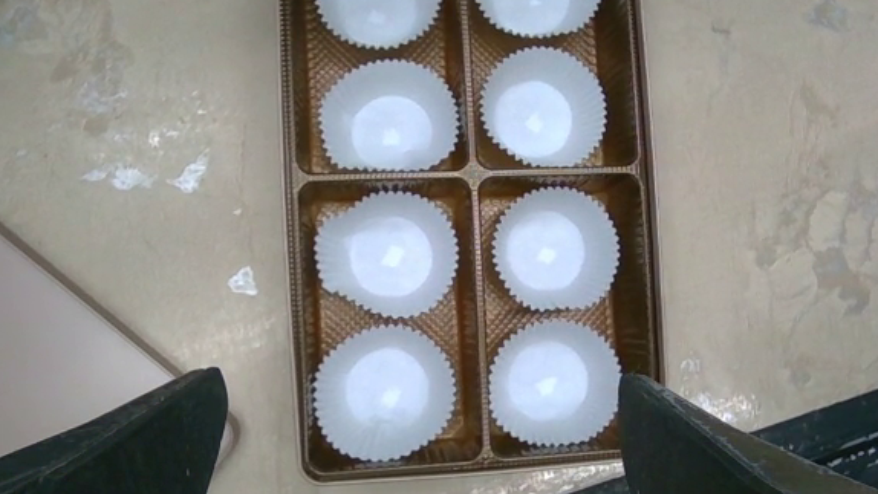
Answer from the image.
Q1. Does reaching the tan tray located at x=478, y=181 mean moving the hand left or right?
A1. right

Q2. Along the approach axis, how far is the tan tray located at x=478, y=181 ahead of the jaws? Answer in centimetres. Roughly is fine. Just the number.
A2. 20

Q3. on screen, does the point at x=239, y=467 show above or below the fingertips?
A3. below

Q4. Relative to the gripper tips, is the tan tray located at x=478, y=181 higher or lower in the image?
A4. higher

